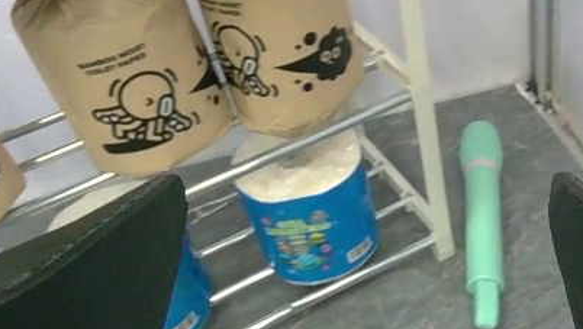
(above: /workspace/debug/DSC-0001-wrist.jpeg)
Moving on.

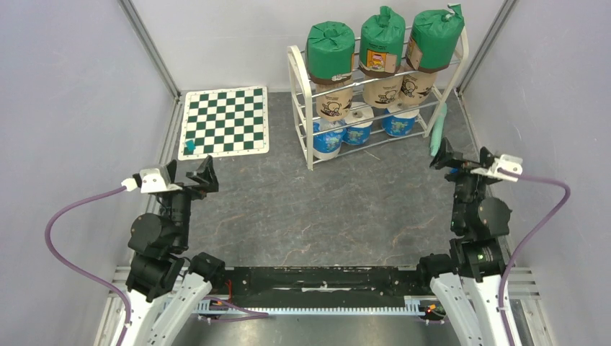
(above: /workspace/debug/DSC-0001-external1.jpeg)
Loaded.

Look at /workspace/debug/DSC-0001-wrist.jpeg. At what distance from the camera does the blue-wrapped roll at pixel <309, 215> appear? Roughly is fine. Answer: 50 centimeters.
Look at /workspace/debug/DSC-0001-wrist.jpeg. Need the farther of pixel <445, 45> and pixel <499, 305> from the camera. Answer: Pixel <445, 45>.
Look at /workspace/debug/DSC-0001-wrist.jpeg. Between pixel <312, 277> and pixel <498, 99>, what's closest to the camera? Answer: Pixel <312, 277>.
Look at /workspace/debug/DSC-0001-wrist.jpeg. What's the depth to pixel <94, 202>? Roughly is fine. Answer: 45 centimeters.
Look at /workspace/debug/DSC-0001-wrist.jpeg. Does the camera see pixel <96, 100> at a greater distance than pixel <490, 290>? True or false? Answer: False.
